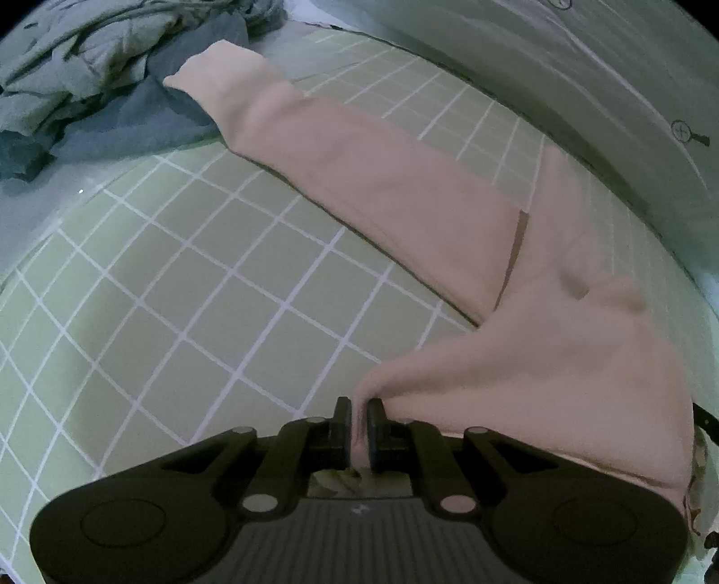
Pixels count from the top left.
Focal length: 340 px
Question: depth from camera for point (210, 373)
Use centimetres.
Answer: Around 16.4 cm.

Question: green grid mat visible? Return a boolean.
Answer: True

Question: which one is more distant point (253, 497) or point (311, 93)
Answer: Point (311, 93).

